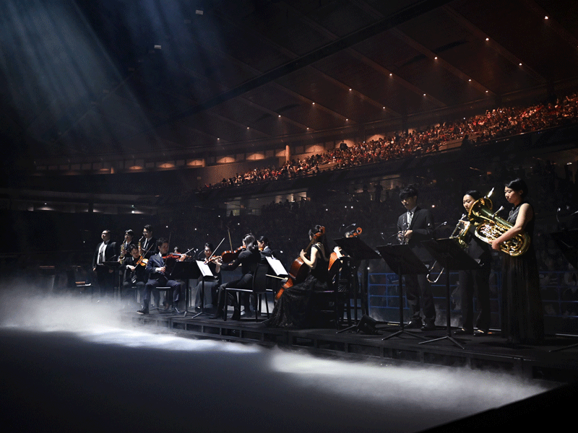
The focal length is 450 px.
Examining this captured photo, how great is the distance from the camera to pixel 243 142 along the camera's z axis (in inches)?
886

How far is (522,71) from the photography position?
1565 centimetres

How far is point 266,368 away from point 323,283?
1659 millimetres

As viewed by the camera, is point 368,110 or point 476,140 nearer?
point 476,140

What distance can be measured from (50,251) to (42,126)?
288 inches

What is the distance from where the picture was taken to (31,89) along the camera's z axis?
16.9 metres

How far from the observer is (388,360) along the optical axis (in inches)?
158

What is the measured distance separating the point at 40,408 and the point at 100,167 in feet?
73.9

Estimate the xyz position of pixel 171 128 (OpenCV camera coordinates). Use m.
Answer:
(-5.62, -4.23, 21.35)

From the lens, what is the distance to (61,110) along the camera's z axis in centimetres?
1747

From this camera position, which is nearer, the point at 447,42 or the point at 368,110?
the point at 447,42

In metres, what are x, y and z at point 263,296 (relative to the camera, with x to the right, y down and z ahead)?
(-0.60, 1.88, 10.45)

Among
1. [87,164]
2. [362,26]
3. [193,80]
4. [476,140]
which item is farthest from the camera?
[87,164]

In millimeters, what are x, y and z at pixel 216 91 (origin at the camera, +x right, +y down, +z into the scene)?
(-2950, -5086, 18168)

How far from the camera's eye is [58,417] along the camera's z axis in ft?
8.51

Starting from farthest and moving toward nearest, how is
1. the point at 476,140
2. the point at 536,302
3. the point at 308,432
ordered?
1. the point at 476,140
2. the point at 536,302
3. the point at 308,432

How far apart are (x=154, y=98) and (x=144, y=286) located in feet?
42.9

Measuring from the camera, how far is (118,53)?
13116 millimetres

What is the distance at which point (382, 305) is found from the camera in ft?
22.1

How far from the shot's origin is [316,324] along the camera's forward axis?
208 inches

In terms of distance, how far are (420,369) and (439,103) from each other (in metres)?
16.1

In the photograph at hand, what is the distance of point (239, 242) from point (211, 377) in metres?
9.92

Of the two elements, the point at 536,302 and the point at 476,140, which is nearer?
the point at 536,302
